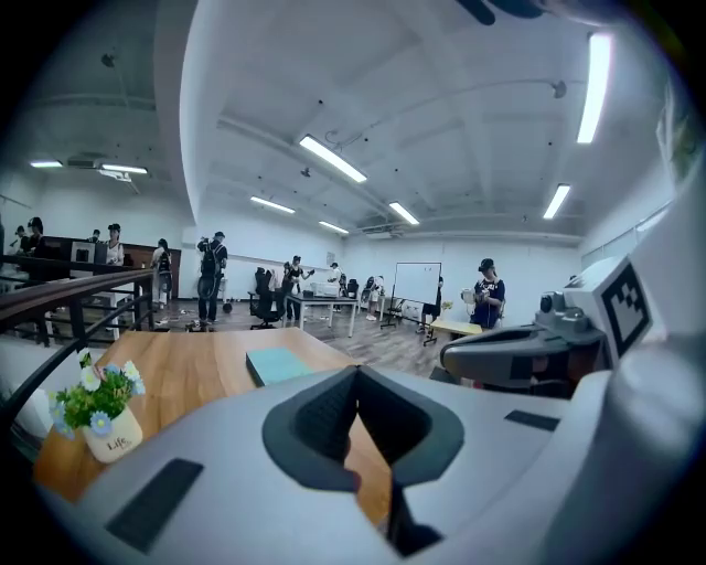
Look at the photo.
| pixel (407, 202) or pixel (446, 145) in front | pixel (446, 145) |
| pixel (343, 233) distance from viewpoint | 6.6 m |
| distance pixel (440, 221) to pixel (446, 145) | 2.5 m |
